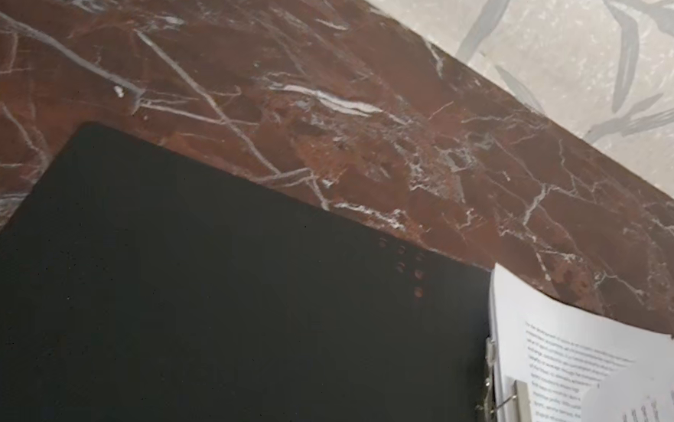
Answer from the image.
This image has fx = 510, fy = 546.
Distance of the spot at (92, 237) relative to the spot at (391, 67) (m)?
0.317
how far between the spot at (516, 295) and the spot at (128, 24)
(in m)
0.336
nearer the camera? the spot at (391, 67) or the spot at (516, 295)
spot at (516, 295)
